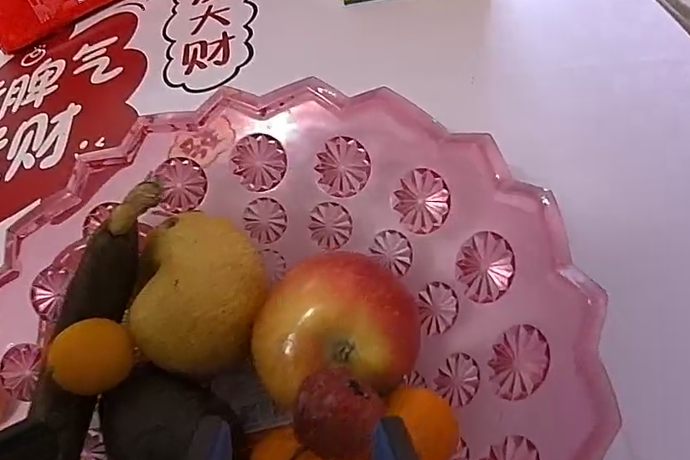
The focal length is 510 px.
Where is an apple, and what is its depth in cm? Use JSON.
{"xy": [337, 308], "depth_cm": 18.1}
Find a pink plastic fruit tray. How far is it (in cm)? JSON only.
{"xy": [314, 168], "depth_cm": 24.6}
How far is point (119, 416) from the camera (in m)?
0.192
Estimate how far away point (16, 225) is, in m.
0.230
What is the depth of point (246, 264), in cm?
20.7
